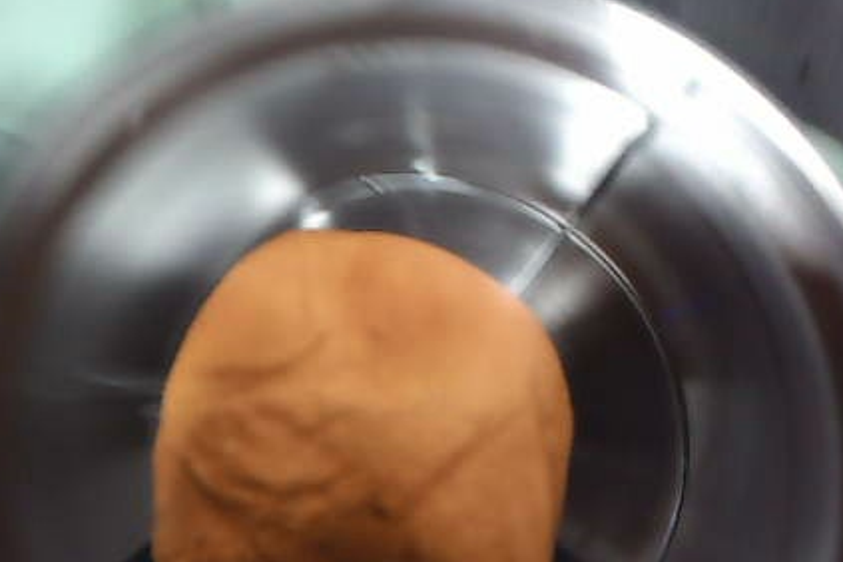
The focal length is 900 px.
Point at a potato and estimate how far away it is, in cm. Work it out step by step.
Location: (359, 523)
Edge pixels: (154, 524), (559, 524)
Size in the image = 559 − 154 = 405 px
Real size ≈ 4.3 cm
Depth = focal length × real size ÷ size in the image = 900 × 4.3 ÷ 405 = 9.6 cm
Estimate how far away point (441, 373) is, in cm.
9.1
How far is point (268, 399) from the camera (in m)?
0.093
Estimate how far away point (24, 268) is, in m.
0.153
